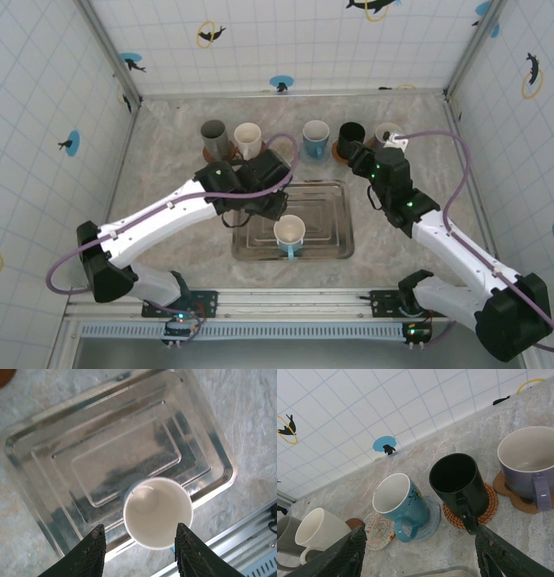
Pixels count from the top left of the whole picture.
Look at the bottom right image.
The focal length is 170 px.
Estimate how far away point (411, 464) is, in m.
0.502
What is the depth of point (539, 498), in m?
0.212
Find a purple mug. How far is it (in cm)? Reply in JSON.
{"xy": [528, 460], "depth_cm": 30.0}
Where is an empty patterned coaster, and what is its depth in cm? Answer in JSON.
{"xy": [375, 533], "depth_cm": 40.1}
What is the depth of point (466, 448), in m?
0.428
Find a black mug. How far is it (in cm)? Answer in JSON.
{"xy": [461, 481], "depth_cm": 33.2}
